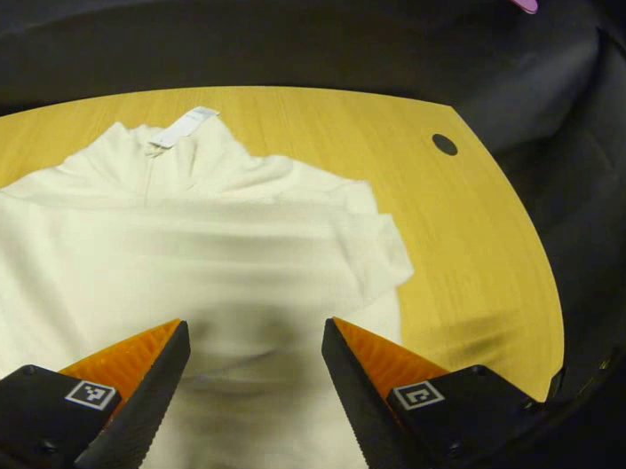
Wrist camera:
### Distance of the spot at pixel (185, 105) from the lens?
Approximately 33.2 cm.

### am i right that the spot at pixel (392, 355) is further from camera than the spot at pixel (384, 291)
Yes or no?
No.

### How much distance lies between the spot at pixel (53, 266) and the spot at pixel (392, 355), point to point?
Approximately 30.4 cm.

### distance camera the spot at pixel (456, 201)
Approximately 35.1 cm.

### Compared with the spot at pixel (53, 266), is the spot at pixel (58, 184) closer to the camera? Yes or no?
No.

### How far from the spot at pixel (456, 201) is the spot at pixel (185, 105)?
Approximately 40.8 cm.

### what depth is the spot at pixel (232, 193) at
Approximately 28.0 cm.

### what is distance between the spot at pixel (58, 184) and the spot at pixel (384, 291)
Approximately 39.4 cm.

